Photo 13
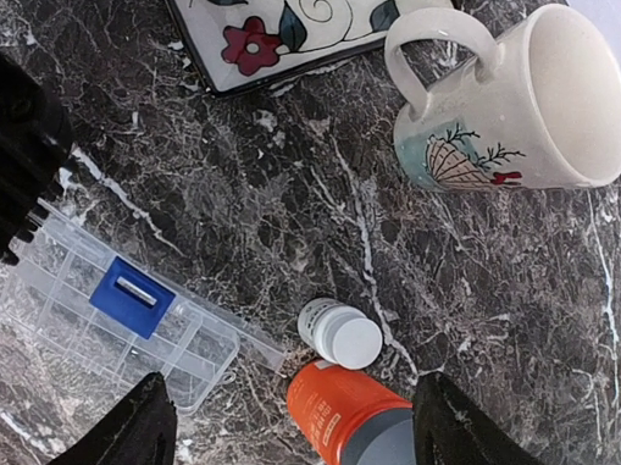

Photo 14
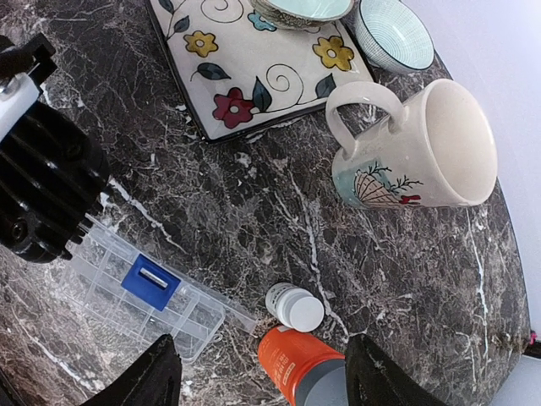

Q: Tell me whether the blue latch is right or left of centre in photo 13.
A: Left.
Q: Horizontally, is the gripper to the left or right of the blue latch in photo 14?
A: Right.
